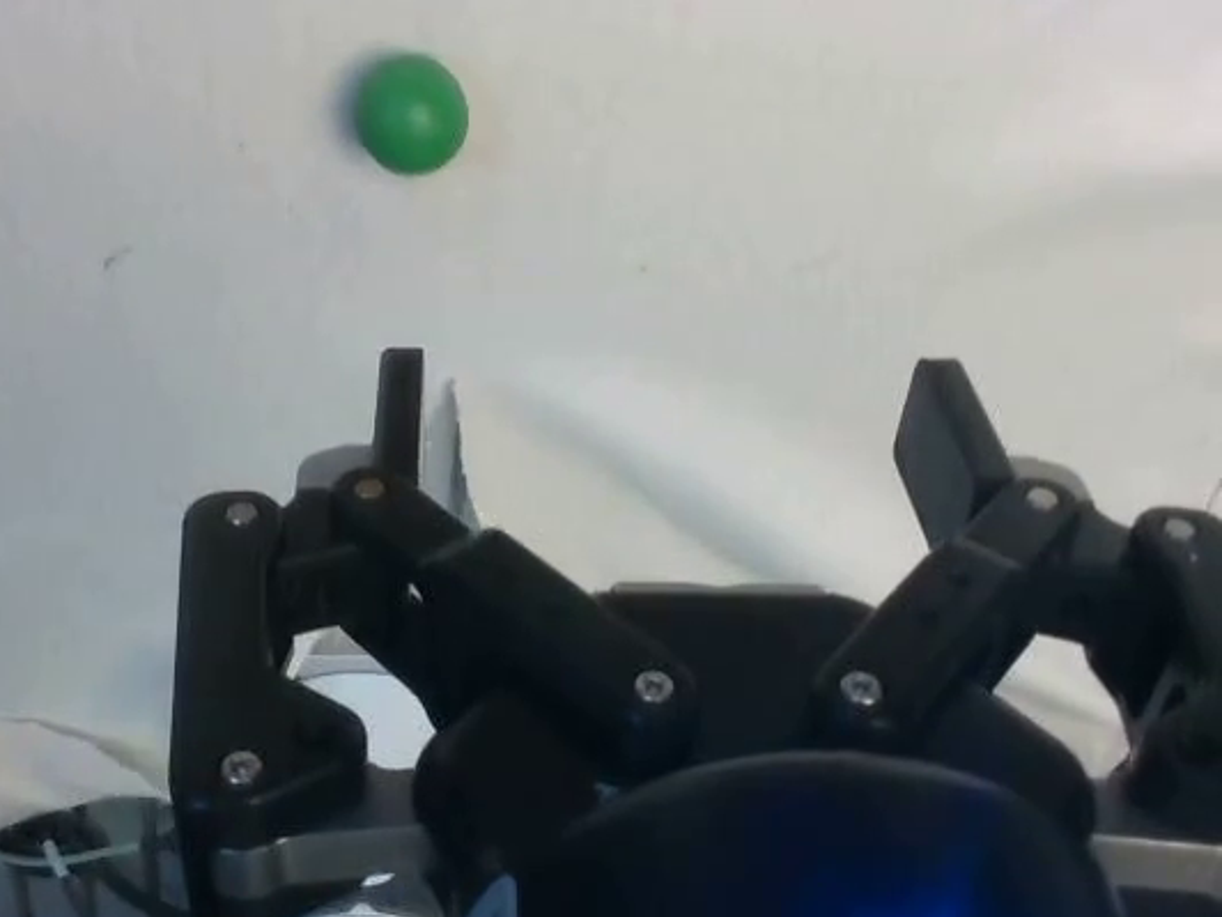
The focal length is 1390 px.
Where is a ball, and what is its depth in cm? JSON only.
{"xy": [412, 113], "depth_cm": 51.8}
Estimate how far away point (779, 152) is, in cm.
57.6
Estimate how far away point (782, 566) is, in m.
0.712
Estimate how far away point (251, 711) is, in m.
0.147
